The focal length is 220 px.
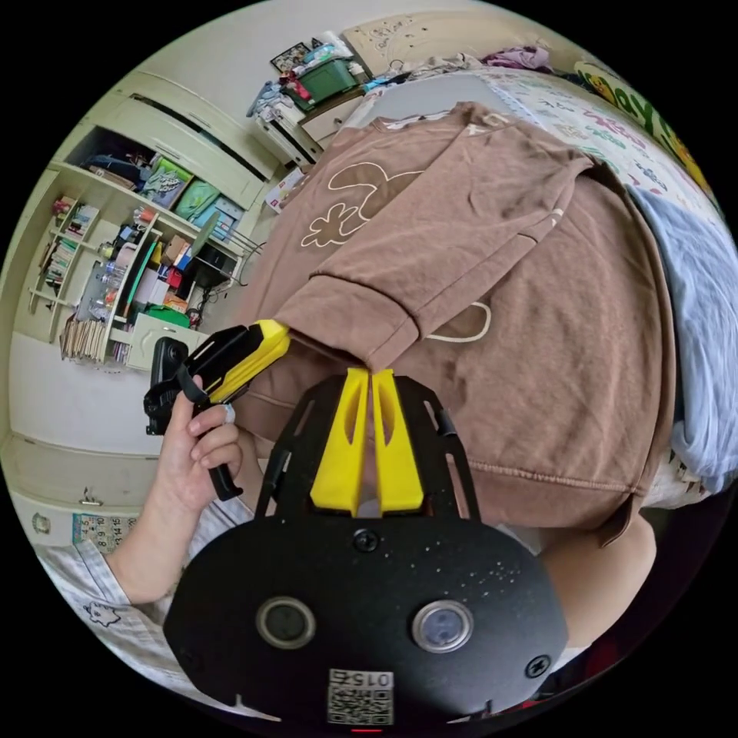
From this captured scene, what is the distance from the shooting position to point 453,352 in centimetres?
16.2

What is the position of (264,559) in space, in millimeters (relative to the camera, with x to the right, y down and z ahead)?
(-26, 45, 38)

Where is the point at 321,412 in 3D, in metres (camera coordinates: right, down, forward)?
(-0.021, 0.016, 0.089)

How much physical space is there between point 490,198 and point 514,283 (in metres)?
0.115

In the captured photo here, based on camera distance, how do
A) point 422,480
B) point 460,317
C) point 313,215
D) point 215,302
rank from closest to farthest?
point 422,480 < point 460,317 < point 313,215 < point 215,302

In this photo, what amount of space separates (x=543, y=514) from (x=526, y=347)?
129 mm

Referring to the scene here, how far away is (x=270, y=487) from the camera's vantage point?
0.206ft

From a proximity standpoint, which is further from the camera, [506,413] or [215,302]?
[215,302]

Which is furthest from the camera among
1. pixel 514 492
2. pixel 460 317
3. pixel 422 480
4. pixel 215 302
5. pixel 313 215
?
pixel 215 302

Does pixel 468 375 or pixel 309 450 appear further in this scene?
pixel 468 375

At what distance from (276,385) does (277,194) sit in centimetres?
179.7

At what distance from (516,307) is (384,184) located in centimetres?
26.5

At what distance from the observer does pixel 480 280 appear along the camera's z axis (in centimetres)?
15.3

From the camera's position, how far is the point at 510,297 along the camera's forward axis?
15.0cm

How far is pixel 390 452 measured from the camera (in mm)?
74

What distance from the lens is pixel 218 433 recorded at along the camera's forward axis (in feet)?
0.546

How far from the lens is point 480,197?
0.173 metres

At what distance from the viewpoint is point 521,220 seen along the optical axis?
0.147 metres

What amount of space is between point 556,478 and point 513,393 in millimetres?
71

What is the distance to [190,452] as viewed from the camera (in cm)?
15.6

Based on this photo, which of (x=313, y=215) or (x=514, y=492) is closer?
(x=514, y=492)

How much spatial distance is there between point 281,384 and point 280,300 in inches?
5.02

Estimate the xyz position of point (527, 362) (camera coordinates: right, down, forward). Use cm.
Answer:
(11.6, -0.9, 13.6)
